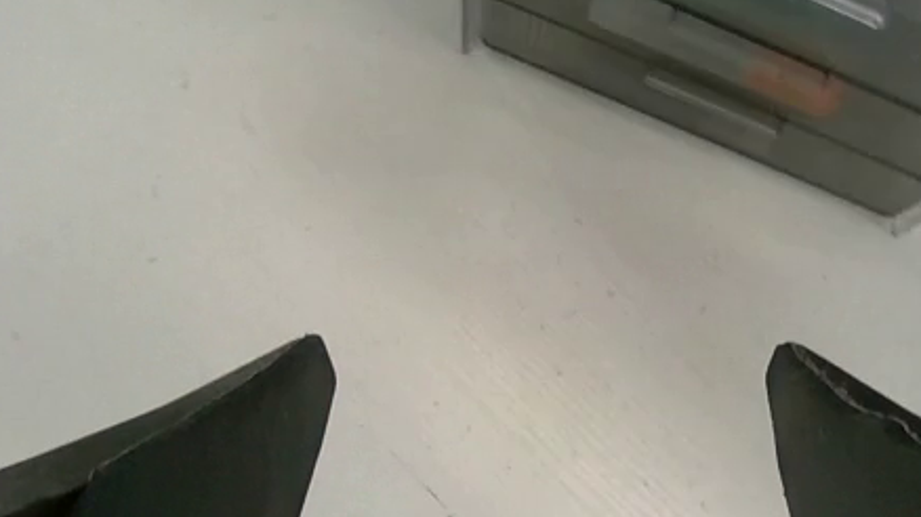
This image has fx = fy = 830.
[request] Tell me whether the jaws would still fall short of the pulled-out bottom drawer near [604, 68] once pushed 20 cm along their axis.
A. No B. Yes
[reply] B
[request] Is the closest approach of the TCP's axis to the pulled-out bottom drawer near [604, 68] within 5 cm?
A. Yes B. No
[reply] B
